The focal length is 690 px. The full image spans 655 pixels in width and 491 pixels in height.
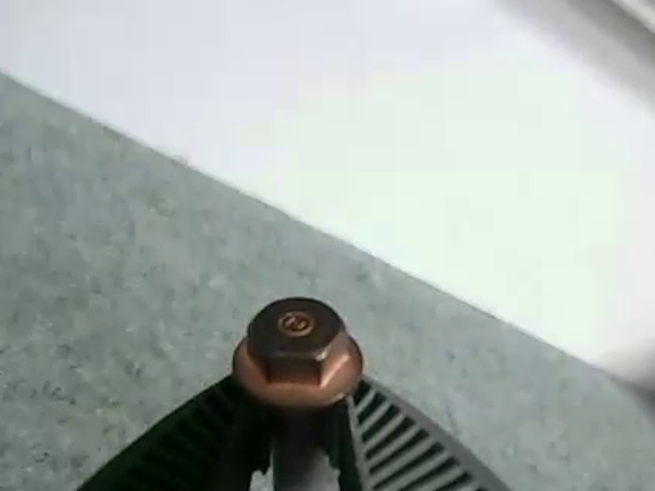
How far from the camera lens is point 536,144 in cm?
49.7

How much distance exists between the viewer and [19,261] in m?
0.333

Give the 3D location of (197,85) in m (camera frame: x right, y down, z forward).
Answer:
(-0.086, -0.106, 0.461)

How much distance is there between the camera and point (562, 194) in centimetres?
52.0

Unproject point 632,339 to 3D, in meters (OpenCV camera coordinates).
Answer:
(0.266, 0.082, 0.604)

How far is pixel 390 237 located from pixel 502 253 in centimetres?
9.2

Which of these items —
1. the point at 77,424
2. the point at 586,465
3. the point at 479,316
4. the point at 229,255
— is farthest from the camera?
the point at 479,316

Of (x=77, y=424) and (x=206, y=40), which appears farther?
(x=206, y=40)

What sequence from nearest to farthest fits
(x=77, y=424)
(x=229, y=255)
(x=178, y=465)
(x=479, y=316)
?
(x=178, y=465) < (x=77, y=424) < (x=229, y=255) < (x=479, y=316)

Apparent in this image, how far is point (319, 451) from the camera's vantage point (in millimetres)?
117

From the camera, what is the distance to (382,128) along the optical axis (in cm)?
48.4

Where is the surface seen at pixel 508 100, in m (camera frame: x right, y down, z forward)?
(0.123, -0.099, 0.478)

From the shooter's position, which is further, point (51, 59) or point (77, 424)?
point (51, 59)

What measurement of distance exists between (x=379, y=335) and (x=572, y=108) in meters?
0.205

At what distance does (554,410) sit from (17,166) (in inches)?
15.86

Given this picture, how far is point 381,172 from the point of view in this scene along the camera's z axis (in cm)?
50.4

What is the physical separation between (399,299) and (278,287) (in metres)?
0.114

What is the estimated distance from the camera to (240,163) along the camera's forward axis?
493 millimetres

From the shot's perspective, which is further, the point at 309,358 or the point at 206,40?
the point at 206,40

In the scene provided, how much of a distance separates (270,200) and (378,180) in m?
0.080

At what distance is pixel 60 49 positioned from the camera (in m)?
0.443

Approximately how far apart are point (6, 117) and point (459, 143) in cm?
29.6

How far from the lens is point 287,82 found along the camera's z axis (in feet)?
1.518
